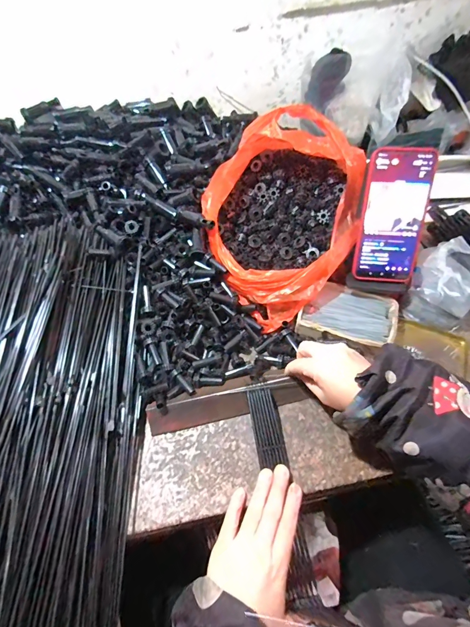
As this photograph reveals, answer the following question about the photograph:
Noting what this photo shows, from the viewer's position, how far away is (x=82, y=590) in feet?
1.02

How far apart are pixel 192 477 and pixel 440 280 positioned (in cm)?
40.0

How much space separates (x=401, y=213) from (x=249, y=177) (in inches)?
9.36

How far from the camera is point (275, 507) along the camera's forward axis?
343mm

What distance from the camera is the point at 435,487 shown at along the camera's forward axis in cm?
29.8

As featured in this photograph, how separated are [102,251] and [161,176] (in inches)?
6.22

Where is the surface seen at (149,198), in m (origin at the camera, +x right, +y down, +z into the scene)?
(-0.129, -0.172, 0.493)

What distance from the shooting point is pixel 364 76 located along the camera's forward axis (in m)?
0.56

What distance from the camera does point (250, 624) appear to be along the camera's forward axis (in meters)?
0.27

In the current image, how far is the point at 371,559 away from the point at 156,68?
0.87 metres

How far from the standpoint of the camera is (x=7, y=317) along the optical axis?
37.9 cm

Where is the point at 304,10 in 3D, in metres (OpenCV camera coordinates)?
(0.114, -0.498, 0.540)

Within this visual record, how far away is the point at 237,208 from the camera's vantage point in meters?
0.51

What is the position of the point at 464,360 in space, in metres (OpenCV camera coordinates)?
(0.315, 0.064, 0.449)

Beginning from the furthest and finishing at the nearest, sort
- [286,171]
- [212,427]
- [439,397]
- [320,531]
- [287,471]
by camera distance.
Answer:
[320,531] > [286,171] > [212,427] > [287,471] > [439,397]

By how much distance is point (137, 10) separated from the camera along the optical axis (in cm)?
52.7

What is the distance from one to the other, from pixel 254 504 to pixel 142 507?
4.93 inches

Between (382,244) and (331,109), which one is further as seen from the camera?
(331,109)

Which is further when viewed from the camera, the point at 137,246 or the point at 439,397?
the point at 137,246

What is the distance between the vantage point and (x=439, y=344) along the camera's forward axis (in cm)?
46.2

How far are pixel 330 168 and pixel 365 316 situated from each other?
225mm

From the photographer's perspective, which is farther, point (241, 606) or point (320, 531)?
point (320, 531)

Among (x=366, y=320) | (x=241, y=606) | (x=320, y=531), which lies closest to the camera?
(x=241, y=606)
